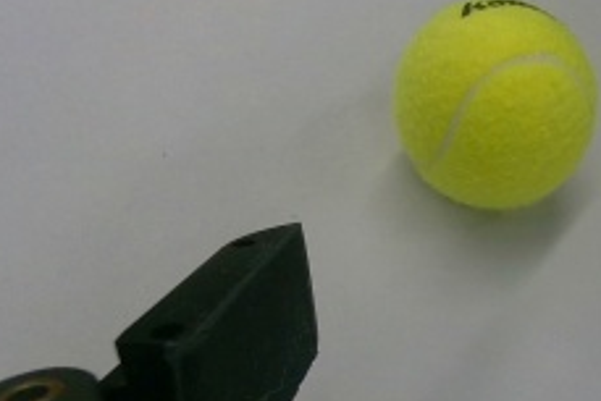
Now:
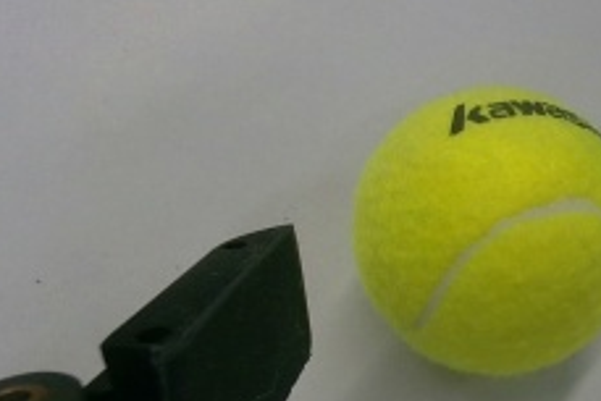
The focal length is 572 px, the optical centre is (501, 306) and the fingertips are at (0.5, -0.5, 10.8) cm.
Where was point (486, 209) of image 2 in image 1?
[486, 57]
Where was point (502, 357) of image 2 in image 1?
[500, 173]
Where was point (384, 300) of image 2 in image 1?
[417, 136]
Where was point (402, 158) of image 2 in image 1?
[430, 35]
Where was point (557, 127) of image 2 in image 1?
[533, 13]
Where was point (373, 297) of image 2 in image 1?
[409, 140]
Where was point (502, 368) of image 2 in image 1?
[500, 187]
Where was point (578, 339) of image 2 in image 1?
[555, 164]
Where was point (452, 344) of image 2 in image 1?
[465, 164]
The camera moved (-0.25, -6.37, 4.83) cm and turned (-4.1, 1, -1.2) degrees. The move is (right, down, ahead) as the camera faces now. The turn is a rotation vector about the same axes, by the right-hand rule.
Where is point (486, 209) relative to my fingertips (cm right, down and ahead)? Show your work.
In image 1: (486, 57)
Lens distortion: small
With the camera's turn undone = (486, 57) rotated by (4.1, -1, 1.2) degrees = (481, 6)
Disparity in y = 6 - 209 = -203 px
Pixels from centre = 6 - 306 = -300 px
Depth = (focal length × move down - pixels from centre × move ahead) / disparity = (572 × (-6.37) - (-300) × 4.83) / (-203) = (-3643.64 - (-1449)) / (-203) = -2194.64 / (-203) = 10.8 cm
Right of the camera = (x - centre x) × depth / focal length = (486 - 501) × 10.8 / 572 = -0.3 cm
Down from the camera = (y - centre y) × depth / focal length = (209 - 306) × 10.8 / 572 = -1.8 cm
Offset = (right, down, depth) - fingertips = (-0.3, -1.8, 10.8) - (0.5, -0.5, 10.8) = (-0.8, -1.3, 0.0) cm
Would the fingertips close on that exact spot? maybe
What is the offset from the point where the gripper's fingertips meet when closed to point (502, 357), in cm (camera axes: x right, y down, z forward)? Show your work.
In image 1: (500, 173)
Lens distortion: small
With the camera's turn undone = (500, 173) rotated by (4.1, -1, 1.2) degrees = (493, 129)
Disparity in y = 129 - 357 = -228 px
Pixels from centre = 129 - 306 = -177 px
Depth = (focal length × move down - pixels from centre × move ahead) / disparity = (572 × (-6.37) - (-177) × 4.83) / (-228) = (-3643.64 - (-854.91)) / (-228) = -2788.73 / (-228) = 12.2 cm
Right of the camera = (x - centre x) × depth / focal length = (502 - 501) × 12.2 / 572 = 0.0 cm
Down from the camera = (y - centre y) × depth / focal length = (357 - 306) × 12.2 / 572 = 1.1 cm
Offset = (right, down, depth) - fingertips = (0.0, 1.1, 12.2) - (0.5, -0.5, 10.8) = (-0.5, 1.6, 1.4) cm
Would the fingertips close on that exact spot? no
